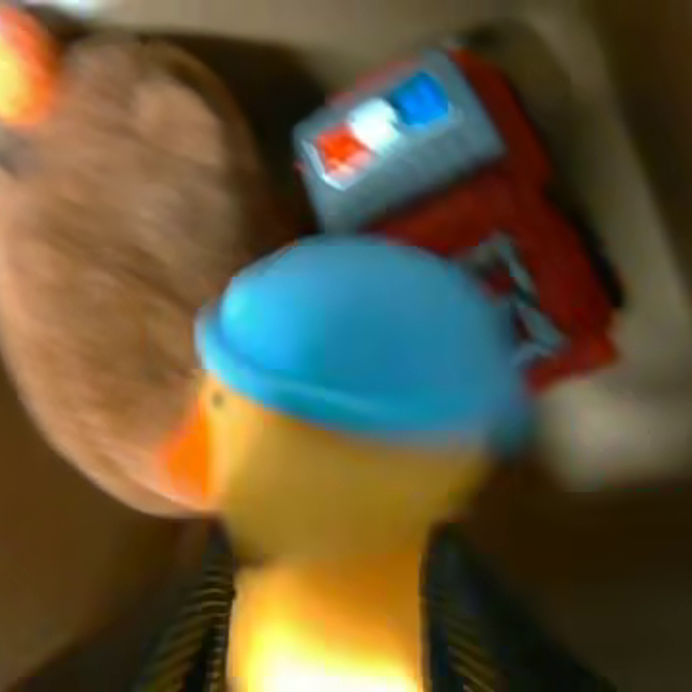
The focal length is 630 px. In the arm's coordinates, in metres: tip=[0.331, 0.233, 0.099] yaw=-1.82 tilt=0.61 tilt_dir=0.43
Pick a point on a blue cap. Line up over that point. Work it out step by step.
Blue cap: pixel (354, 416)
Where the gripper would land: (317, 572)
Offset right in the picture ≈ 0.007 m
Offset up in the picture ≈ 0.025 m
Picture right, in the arm's axes = (cos(yaw), sin(yaw)) = (cos(-1.82), sin(-1.82)) = (-0.247, -0.969)
Picture up, in the arm's axes = (-sin(yaw), cos(yaw)) = (0.969, -0.247)
Move = offset right × picture right + offset up × picture up = 0.007 × (-0.247, -0.969) + 0.025 × (0.969, -0.247) = (0.022, -0.013) m
New position = tip + move = (0.331, 0.233) + (0.022, -0.013) = (0.353, 0.220) m
Distance to move = √(0.022² + (-0.013)²) = 0.026 m
Lined up before moving (within 0.02 m)? 0.026 ≥ 0.02, so no
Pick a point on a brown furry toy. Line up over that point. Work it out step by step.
Brown furry toy: pixel (87, 310)
Where the gripper would land: (317, 572)
Offset right in the picture ≈ -0.053 m
Offset up in the picture ≈ 0.042 m
Picture right, in the arm's axes = (cos(yaw), sin(yaw)) = (cos(-1.82), sin(-1.82)) = (-0.247, -0.969)
Picture up, in the arm's axes = (-sin(yaw), cos(yaw)) = (0.969, -0.247)
Move = offset right × picture right + offset up × picture up = -0.053 × (-0.247, -0.969) + 0.042 × (0.969, -0.247) = (0.054, 0.041) m
New position = tip + move = (0.331, 0.233) + (0.054, 0.041) = (0.385, 0.274) m
Distance to move = √(0.054² + 0.041²) = 0.068 m
Lined up before moving (within 0.02 m)? 0.068 ≥ 0.02, so no
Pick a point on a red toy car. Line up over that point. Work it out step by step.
Red toy car: pixel (491, 212)
Where the gripper would land: (317, 572)
Offset right in the picture ≈ 0.020 m
Offset up in the picture ≈ 0.062 m
Picture right, in the arm's axes = (cos(yaw), sin(yaw)) = (cos(-1.82), sin(-1.82)) = (-0.247, -0.969)
Picture up, in the arm's axes = (-sin(yaw), cos(yaw)) = (0.969, -0.247)
Move = offset right × picture right + offset up × picture up = 0.020 × (-0.247, -0.969) + 0.062 × (0.969, -0.247) = (0.055, -0.035) m
New position = tip + move = (0.331, 0.233) + (0.055, -0.035) = (0.386, 0.198) m
Distance to move = √(0.055² + (-0.035)²) = 0.065 m
Lined up before moving (within 0.02 m)? 0.065 ≥ 0.02, so no
